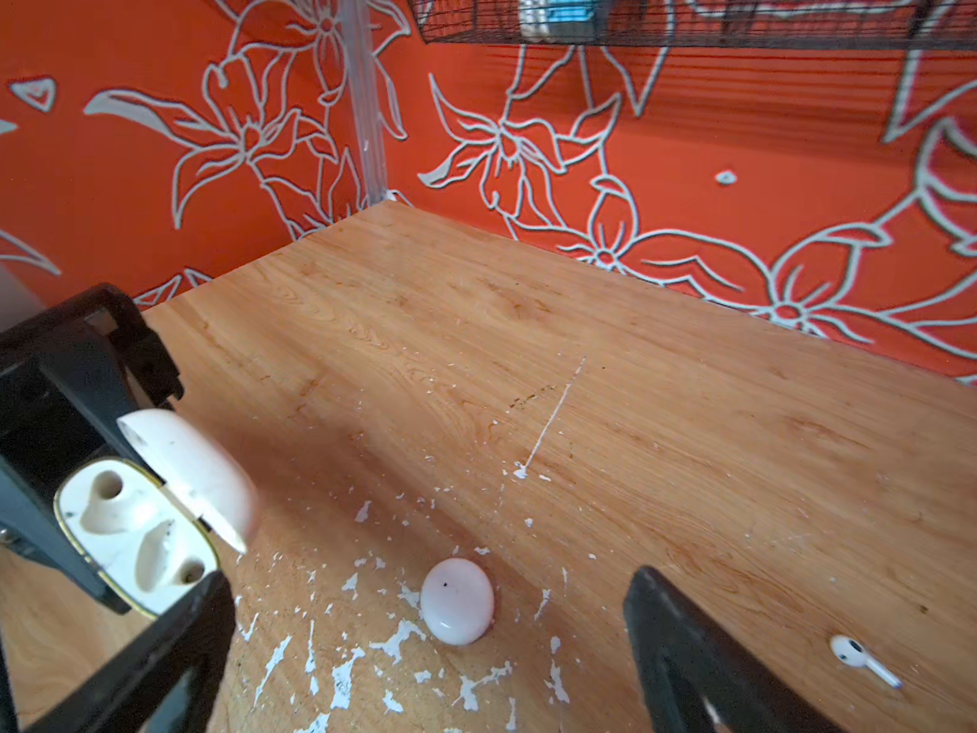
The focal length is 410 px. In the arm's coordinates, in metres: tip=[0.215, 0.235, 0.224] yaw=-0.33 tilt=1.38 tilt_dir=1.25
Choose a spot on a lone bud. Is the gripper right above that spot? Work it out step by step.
Lone bud: pixel (866, 660)
Going straight down, the gripper lands: below the picture
Gap right in the picture ≈ 0.251 m
Gap up in the picture ≈ 0.045 m
Picture right, in the arm's axes = (cos(yaw), sin(yaw)) = (cos(-0.33), sin(-0.33)) = (0.946, -0.324)
Picture up, in the arm's axes = (-sin(yaw), cos(yaw)) = (0.324, 0.946)
Move = gap right * picture right + gap up * picture up = 0.251 * (0.946, -0.324) + 0.045 * (0.324, 0.946) = (0.252, -0.039) m
Goal = tip + move = (0.215, 0.235) + (0.252, -0.039) = (0.467, 0.196) m
Length of the move = sqrt(0.252^2 + (-0.039)^2) = 0.255 m
Lined up (within 0.02 m)? 0.255 >= 0.02, so no
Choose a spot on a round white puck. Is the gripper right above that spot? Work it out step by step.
Round white puck: pixel (455, 599)
Going straight down, the gripper lands: below the picture
Gap right in the picture ≈ 0.004 m
Gap up in the picture ≈ 0.078 m
Picture right, in the arm's axes = (cos(yaw), sin(yaw)) = (cos(-0.33), sin(-0.33)) = (0.946, -0.324)
Picture up, in the arm's axes = (-sin(yaw), cos(yaw)) = (0.324, 0.946)
Move = gap right * picture right + gap up * picture up = 0.004 * (0.946, -0.324) + 0.078 * (0.324, 0.946) = (0.029, 0.072) m
Goal = tip + move = (0.215, 0.235) + (0.029, 0.072) = (0.244, 0.307) m
Length of the move = sqrt(0.029^2 + 0.072^2) = 0.078 m
Lined up (within 0.02 m)? 0.078 >= 0.02, so no
